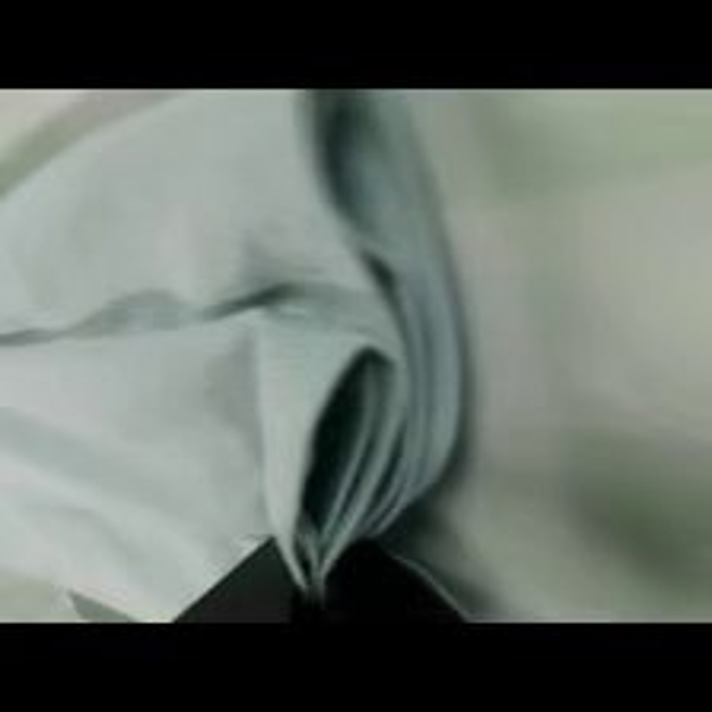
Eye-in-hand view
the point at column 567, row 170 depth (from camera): 12 cm.
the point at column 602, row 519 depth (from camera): 14 cm.
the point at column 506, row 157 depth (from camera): 12 cm.
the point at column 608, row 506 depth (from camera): 14 cm.
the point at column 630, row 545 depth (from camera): 14 cm.
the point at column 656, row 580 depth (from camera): 14 cm.
